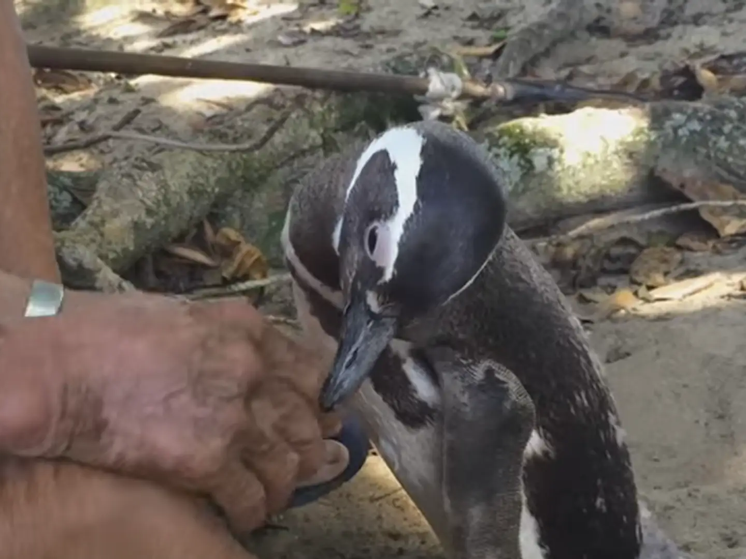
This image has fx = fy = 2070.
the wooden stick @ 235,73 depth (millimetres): 1531
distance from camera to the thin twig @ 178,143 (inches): 61
